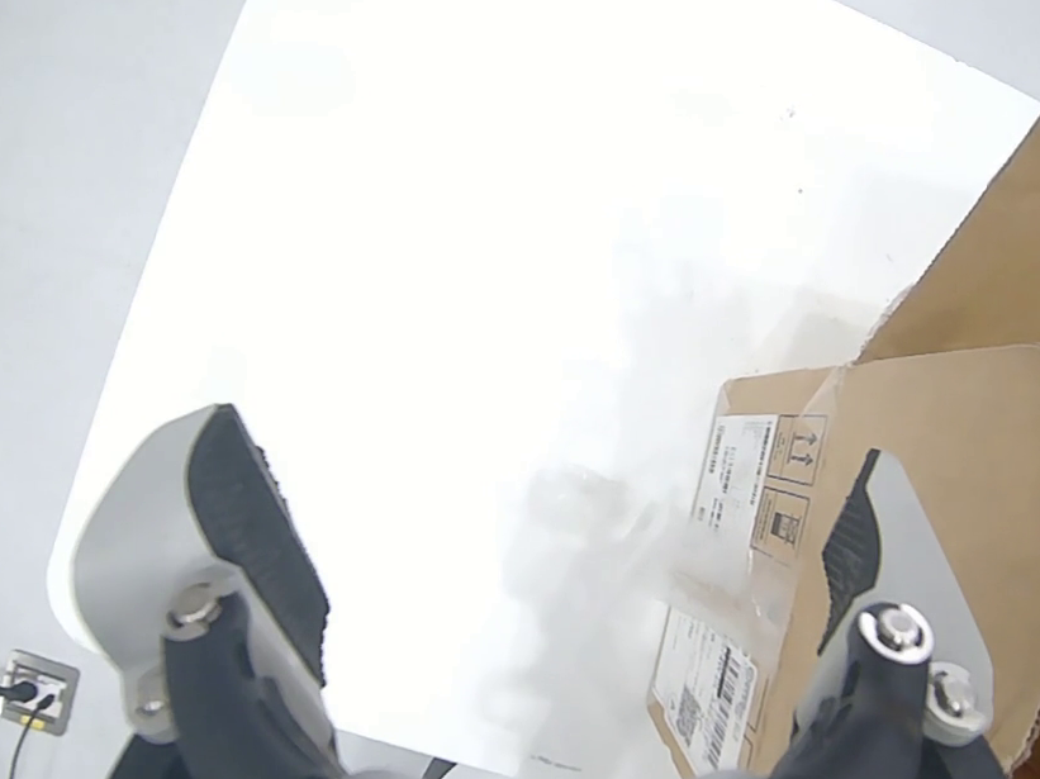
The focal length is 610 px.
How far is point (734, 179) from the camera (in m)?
0.421
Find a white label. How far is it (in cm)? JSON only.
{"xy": [702, 673], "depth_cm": 33.1}
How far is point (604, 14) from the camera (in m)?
0.409
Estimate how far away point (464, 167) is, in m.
0.403
